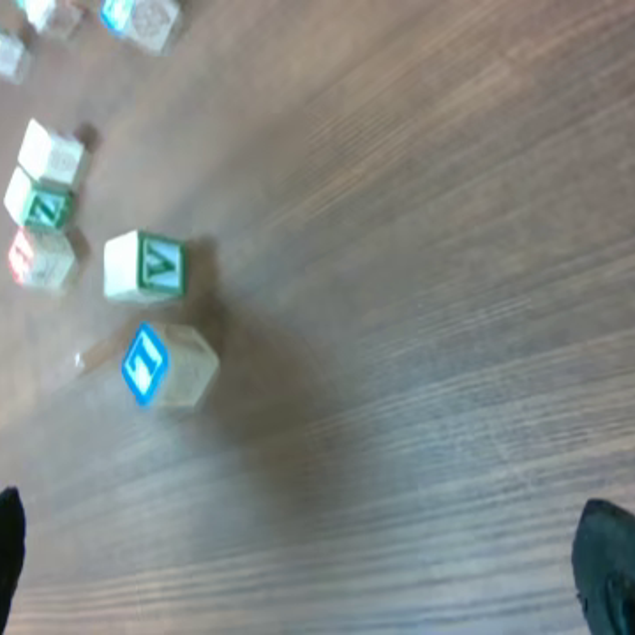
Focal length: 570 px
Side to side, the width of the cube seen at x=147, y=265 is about 4 cm.
